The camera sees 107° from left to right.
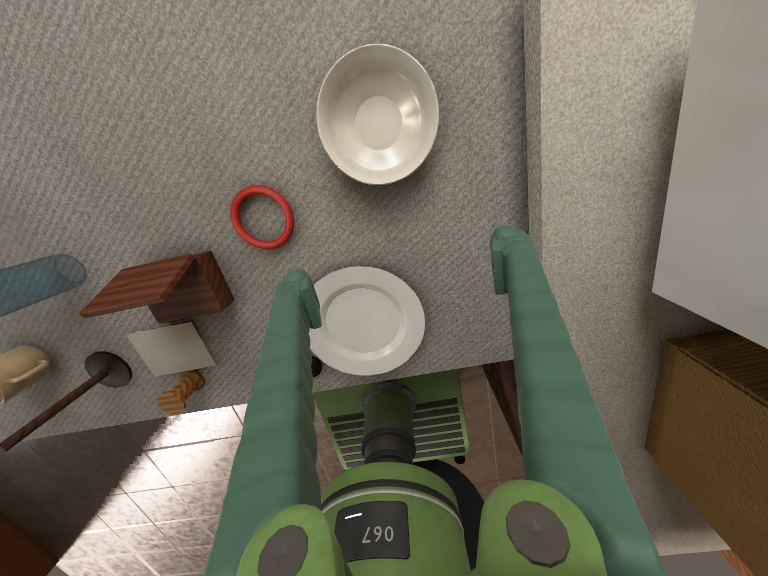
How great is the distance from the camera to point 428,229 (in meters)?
0.535

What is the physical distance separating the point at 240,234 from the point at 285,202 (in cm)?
10.7

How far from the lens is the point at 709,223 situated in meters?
0.343

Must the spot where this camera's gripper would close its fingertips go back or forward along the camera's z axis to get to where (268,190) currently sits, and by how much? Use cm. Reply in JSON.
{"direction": "forward", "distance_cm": 26.6}

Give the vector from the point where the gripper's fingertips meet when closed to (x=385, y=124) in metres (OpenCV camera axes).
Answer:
(-0.011, -0.250, 0.229)

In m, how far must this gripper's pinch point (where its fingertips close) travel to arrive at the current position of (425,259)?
0.335

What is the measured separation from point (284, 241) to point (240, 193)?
0.352 ft

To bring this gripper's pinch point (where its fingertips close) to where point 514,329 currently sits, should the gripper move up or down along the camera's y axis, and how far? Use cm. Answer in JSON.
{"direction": "down", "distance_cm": 2.9}

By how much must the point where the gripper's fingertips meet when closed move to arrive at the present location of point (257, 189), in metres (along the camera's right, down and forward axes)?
(-0.232, -0.157, 0.264)

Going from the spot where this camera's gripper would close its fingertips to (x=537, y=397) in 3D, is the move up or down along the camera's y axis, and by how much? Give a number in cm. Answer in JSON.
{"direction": "down", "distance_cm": 4.3}

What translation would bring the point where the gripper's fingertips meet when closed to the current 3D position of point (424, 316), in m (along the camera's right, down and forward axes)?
(0.069, 0.071, 0.352)

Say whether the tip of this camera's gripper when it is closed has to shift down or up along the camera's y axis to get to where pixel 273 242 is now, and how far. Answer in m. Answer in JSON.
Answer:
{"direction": "up", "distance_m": 0.072}

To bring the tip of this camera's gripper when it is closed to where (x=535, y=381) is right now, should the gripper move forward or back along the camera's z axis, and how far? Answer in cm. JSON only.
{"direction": "back", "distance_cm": 15.0}

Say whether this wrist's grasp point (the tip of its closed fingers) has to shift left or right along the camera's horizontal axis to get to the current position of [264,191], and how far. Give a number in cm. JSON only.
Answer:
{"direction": "left", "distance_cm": 22.1}

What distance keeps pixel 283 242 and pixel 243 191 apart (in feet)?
0.351

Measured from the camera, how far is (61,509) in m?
2.199

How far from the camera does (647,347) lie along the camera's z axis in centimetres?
54.7

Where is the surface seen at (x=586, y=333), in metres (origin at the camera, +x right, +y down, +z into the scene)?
(0.380, 0.085, 0.538)

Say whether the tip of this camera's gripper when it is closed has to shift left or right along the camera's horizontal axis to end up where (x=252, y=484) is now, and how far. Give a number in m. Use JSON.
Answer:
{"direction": "left", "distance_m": 0.046}

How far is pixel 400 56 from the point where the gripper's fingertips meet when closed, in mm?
348
